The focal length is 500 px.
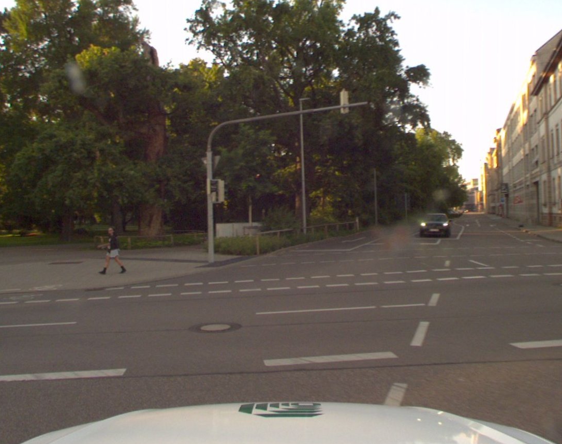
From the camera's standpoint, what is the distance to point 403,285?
11.6 metres

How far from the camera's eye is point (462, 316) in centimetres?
776

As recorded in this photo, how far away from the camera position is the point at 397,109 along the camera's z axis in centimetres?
3622

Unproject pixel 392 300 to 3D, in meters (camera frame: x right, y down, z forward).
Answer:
(2.08, 1.46, 9.58)

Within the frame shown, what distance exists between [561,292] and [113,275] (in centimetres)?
1276

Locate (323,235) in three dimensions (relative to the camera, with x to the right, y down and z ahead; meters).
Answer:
(2.56, 0.79, 30.51)

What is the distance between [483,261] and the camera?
16348 mm

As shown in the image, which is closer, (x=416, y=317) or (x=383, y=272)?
(x=416, y=317)

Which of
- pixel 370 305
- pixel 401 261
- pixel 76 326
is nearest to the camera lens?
pixel 76 326

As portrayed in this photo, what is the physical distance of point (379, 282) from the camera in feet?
40.3

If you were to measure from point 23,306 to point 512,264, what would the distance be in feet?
43.4

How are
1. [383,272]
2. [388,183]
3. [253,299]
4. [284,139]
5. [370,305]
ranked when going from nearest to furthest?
[370,305] → [253,299] → [383,272] → [284,139] → [388,183]

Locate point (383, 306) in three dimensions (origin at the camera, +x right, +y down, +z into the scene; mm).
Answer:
(1803, 1474, 8950)

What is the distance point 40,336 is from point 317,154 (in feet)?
92.2

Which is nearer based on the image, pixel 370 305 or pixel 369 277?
pixel 370 305

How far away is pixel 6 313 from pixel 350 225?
3350 centimetres

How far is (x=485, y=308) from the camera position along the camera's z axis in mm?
8361

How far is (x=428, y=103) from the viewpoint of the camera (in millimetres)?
33881

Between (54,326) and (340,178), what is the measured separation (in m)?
30.4

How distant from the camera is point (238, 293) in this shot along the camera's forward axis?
37.6 ft

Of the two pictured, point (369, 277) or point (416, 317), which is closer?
point (416, 317)

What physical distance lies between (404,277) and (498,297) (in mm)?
3598

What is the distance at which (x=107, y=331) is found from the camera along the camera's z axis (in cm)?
765
